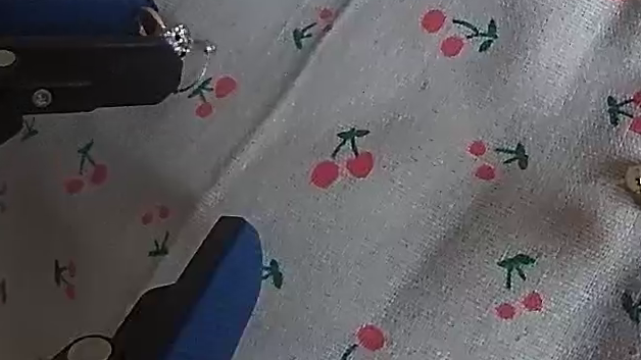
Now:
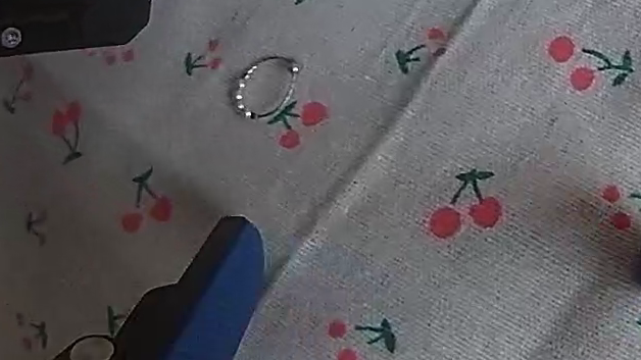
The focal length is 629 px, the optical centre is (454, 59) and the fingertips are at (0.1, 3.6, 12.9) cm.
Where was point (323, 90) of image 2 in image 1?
[232, 66]
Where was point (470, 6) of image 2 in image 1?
out of view
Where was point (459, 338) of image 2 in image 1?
[336, 275]
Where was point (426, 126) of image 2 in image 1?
[313, 92]
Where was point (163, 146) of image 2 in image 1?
[103, 121]
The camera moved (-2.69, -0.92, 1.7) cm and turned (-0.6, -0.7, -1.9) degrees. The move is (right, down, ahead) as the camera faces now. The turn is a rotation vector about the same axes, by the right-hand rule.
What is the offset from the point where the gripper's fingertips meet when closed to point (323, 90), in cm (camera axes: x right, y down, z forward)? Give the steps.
Same point in image 1: (232, 66)
Lens distortion: too large to triangulate
Depth ≈ 14.3 cm
Right of the camera = (x − centre x) × depth ÷ focal length = (323 − 454) × 14.3 ÷ 629 = -3.0 cm
Down from the camera = (y − centre y) × depth ÷ focal length = (90 − 59) × 14.3 ÷ 629 = 0.7 cm
Offset = (right, down, depth) − fingertips = (-3.0, 0.7, 14.3) − (0.1, 3.6, 12.9) = (-3.1, -2.9, 1.4) cm
Between the fingers? no
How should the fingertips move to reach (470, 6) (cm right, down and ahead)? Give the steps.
Same point in image 1: out of view, so can't triangulate
Depth ≈ 14.3 cm
Right of the camera = (x − centre x) × depth ÷ focal length = (470 − 454) × 14.3 ÷ 629 = 0.4 cm
Down from the camera = (y − centre y) × depth ÷ focal length = (6 − 59) × 14.3 ÷ 629 = -1.2 cm
Offset = (right, down, depth) − fingertips = (0.4, -1.2, 14.3) − (0.1, 3.6, 12.9) = (0.3, -4.8, 1.4) cm
Between the fingers? no
